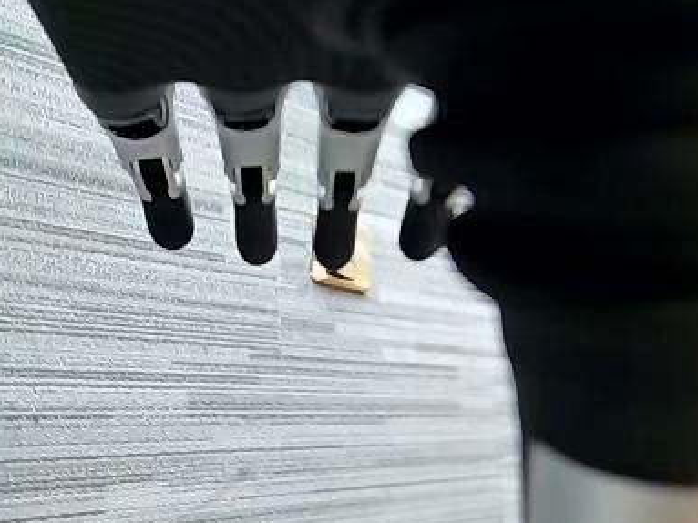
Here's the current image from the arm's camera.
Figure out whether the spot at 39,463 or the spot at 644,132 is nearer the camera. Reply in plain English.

Comparing the spot at 644,132 and the spot at 39,463, the smaller distance from the camera belongs to the spot at 644,132.

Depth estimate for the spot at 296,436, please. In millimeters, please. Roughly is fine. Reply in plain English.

Measured from the camera, the spot at 296,436 is 729 mm away.

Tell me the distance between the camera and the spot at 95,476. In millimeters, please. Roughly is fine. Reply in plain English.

The spot at 95,476 lies at roughly 578 mm from the camera.

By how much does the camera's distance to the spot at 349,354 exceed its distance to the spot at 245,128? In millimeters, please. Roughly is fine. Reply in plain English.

From the camera, the spot at 349,354 is more distant than the spot at 245,128 by 678 mm.

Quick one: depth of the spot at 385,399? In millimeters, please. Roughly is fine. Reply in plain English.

The estimated depth of the spot at 385,399 from the camera is 830 mm.

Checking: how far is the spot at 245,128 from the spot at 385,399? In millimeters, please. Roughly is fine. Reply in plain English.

The distance from the spot at 245,128 to the spot at 385,399 is 742 mm.

